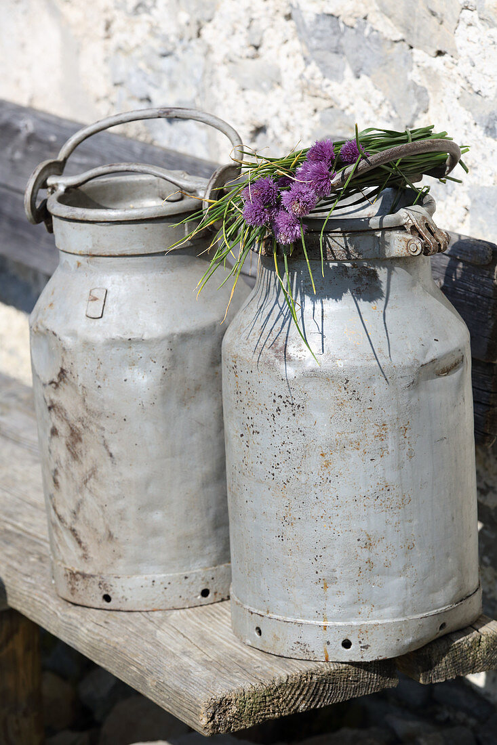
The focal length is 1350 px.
1. Depth estimate for the metal handle near (115, 120), please.
[A] 3.53 meters [B] 1.75 meters [C] 7.11 meters [D] 0.87 meters
[B] 1.75 meters
2. Find the depth of the aluminium milk churn near (353, 448).
[A] 0.85 meters [B] 1.55 meters
[B] 1.55 meters
3. Looking at this photo, what's the depth of the metal latch clasp near (424, 233)?
[A] 1.51 meters [B] 2.38 meters [C] 3.75 meters
[A] 1.51 meters
